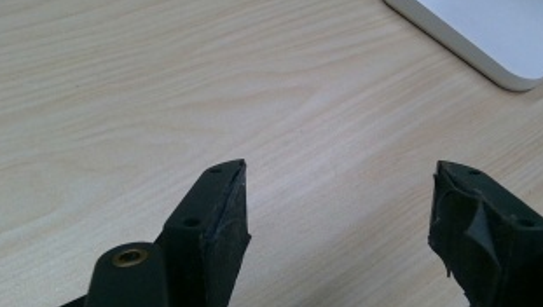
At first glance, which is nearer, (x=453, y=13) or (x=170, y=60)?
(x=170, y=60)

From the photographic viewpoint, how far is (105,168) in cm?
16.4

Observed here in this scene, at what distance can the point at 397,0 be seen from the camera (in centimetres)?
24.9

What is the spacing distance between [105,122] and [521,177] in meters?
0.195

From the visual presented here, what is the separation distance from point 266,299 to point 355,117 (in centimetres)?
10.0

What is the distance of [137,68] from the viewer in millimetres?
204

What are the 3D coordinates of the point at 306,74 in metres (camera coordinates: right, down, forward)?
(0.020, -0.043, 0.207)

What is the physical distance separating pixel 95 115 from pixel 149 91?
0.089 ft

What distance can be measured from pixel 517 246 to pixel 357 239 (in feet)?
0.273

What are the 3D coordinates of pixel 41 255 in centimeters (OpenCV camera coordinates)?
(-8.1, 3.6, 14.0)

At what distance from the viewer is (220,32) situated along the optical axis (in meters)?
0.227

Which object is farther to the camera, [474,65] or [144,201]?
[474,65]

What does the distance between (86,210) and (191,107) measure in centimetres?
6.6

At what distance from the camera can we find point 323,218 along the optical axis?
0.152 m

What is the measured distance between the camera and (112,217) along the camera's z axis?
0.493 feet

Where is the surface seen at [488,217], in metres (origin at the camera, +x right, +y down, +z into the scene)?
(0.045, 0.013, 0.075)

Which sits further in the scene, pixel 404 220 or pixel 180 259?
pixel 404 220

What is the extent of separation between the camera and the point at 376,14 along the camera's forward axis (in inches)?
9.77

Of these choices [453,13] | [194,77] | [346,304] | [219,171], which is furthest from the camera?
[453,13]

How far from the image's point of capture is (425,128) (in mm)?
186

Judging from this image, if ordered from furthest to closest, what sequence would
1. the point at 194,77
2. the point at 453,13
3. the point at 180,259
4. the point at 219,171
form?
1. the point at 453,13
2. the point at 194,77
3. the point at 219,171
4. the point at 180,259

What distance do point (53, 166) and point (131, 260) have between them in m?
0.115

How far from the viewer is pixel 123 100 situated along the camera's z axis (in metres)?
0.189
